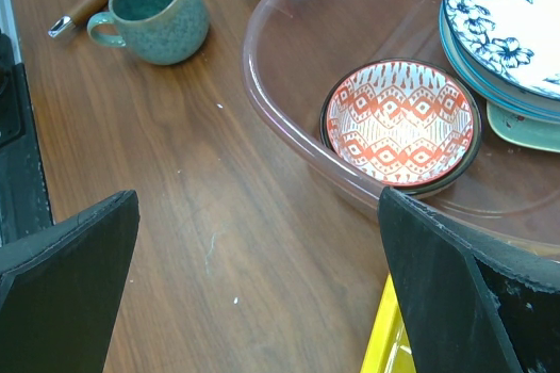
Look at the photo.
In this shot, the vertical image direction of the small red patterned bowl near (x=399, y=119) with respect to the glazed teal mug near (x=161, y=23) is down.
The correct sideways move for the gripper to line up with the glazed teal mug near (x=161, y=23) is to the left.
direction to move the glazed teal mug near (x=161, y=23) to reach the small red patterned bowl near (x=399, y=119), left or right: right
